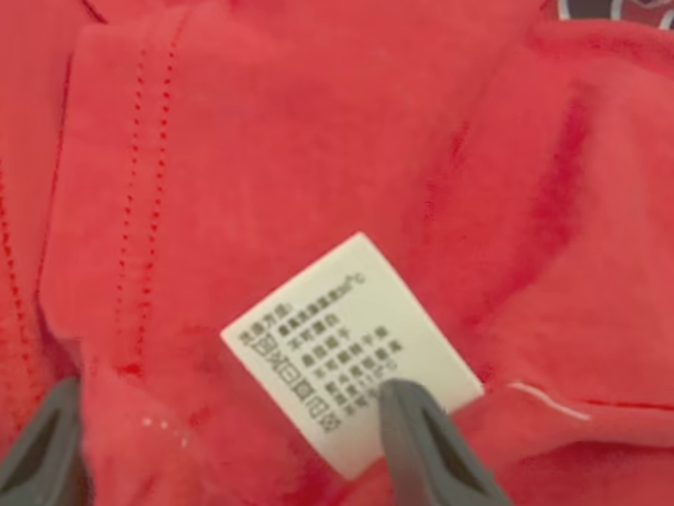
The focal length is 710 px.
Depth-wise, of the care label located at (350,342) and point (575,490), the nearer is the care label located at (350,342).
